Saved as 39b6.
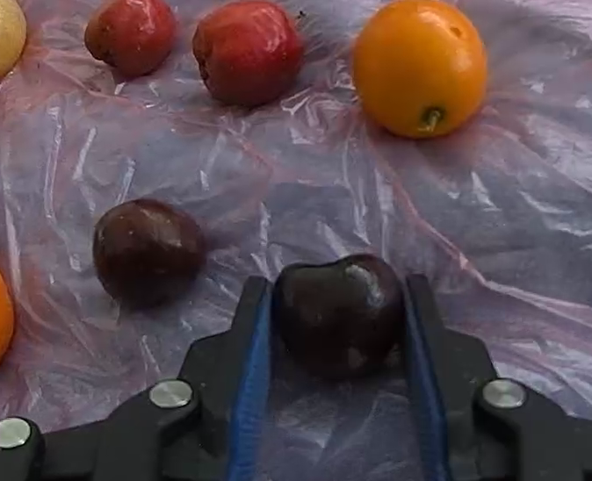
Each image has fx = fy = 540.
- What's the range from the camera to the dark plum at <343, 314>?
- around 11.0 centimeters
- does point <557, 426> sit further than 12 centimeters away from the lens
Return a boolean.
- false
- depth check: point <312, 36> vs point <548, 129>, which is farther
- point <312, 36>
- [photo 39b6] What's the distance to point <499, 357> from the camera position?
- around 11.2 centimeters
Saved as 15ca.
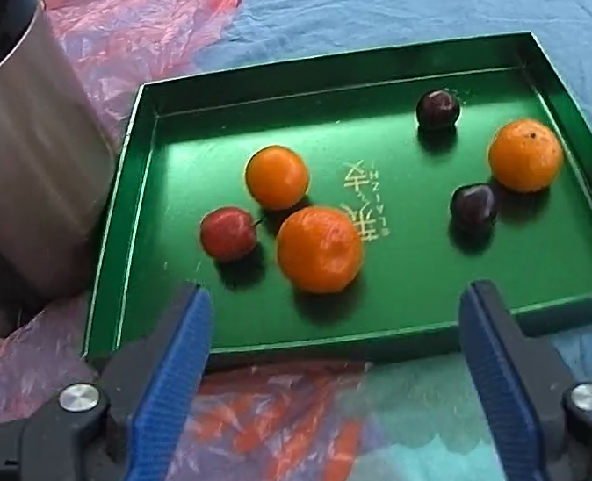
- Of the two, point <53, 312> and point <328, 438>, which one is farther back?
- point <53, 312>
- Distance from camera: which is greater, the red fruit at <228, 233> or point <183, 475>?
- the red fruit at <228, 233>
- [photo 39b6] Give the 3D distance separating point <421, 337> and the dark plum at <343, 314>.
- around 1.8 centimeters
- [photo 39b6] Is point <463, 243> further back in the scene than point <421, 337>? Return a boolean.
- true
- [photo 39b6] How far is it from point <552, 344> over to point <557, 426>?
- around 4.2 centimeters
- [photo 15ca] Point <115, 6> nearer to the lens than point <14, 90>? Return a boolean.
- false
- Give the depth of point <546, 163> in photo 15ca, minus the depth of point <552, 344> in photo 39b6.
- 17.5 centimeters
